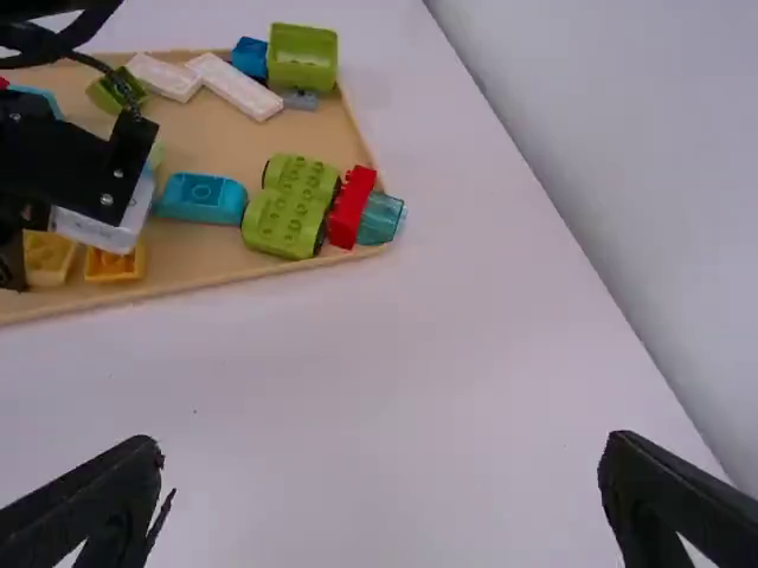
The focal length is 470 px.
(1) If a hook dragged the tan tray at 214,142 horizontally until it lined up with the picture's centre, would it move right or left?
Solution: Right.
(2) Which vertical edge of the frame is not the closest one to the tan tray at 214,142, right or left?
Solution: Right.
